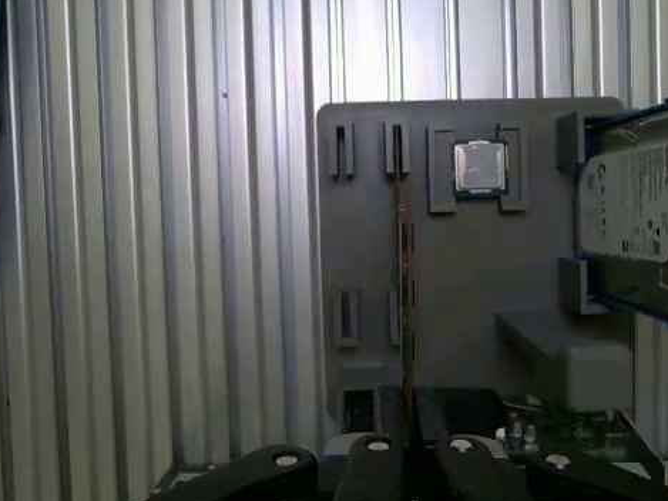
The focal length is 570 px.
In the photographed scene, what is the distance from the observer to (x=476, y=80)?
371 millimetres

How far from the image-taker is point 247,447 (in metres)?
0.397

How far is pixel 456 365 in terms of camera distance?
37.8 cm

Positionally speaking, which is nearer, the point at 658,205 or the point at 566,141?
the point at 658,205

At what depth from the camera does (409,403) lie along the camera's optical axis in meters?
0.152

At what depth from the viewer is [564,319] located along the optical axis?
37.3 cm

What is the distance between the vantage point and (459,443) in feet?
0.379

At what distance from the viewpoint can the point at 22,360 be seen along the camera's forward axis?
39.9 centimetres

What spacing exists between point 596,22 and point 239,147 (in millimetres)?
257

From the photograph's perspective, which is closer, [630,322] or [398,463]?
[398,463]

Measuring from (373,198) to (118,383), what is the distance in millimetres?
218

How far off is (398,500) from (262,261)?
30.6 cm

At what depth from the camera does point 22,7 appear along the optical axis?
0.383m

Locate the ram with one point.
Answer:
(405, 293)

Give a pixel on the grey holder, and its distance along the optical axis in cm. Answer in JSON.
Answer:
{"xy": [465, 309], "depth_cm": 37.6}

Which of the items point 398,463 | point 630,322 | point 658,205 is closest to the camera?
point 398,463

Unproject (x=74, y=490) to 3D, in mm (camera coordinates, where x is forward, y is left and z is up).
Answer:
(405, 179, -167)

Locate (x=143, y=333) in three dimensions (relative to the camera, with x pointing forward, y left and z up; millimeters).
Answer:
(396, 131, -57)

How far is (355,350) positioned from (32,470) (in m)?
0.241
